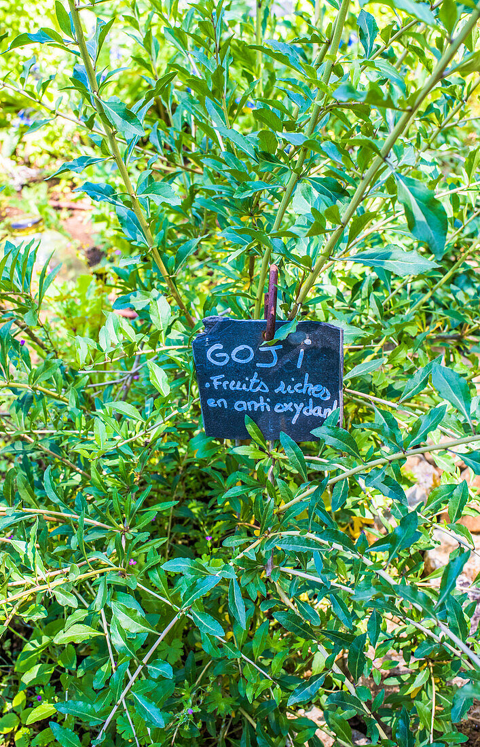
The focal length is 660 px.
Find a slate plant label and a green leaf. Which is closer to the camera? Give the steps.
Slate plant label: pixel (267, 378), depth ≈ 71.2 cm
Green leaf: pixel (396, 261), depth ≈ 58.4 cm
Comparison: 58.4 < 71.2
Answer: green leaf
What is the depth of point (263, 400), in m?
0.723
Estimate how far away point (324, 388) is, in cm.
70.6
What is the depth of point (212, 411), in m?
0.732
